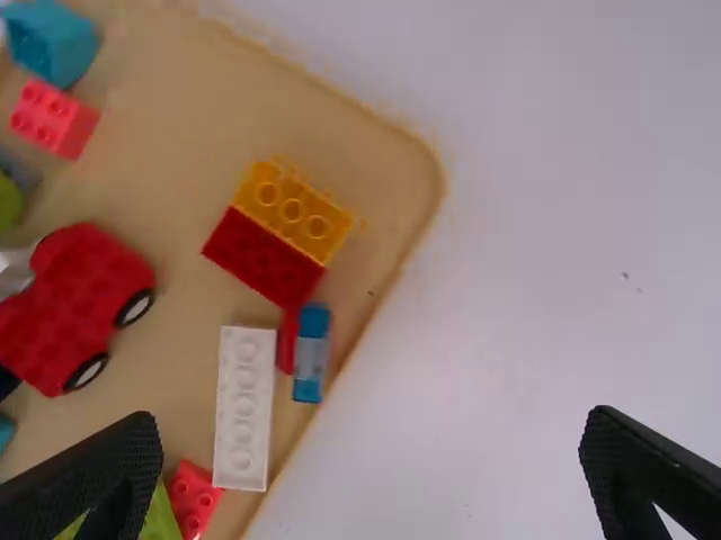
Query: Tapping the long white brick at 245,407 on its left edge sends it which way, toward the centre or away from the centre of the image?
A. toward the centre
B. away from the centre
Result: A
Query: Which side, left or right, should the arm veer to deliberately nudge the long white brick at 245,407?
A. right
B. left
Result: B
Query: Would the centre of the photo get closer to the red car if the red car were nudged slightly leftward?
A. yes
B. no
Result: B
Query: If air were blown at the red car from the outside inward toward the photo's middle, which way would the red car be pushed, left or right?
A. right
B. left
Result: A
